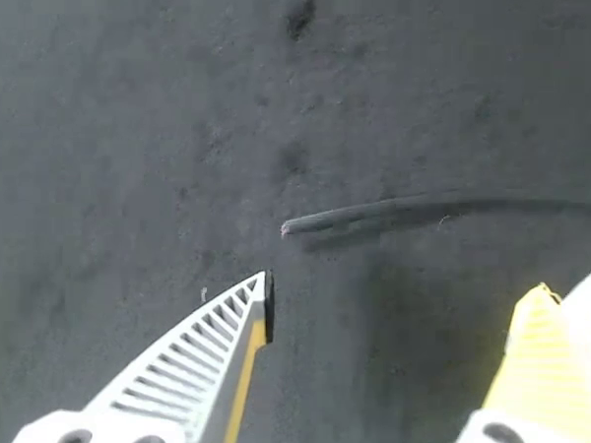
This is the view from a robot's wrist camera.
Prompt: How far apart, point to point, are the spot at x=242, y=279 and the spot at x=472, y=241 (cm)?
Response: 8.9cm

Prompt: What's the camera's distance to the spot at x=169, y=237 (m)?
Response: 0.200m

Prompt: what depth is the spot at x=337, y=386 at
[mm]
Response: 161mm

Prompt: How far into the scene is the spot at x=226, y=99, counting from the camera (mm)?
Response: 209mm

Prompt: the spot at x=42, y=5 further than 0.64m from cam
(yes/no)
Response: No

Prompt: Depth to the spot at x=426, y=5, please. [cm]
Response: 18.6cm

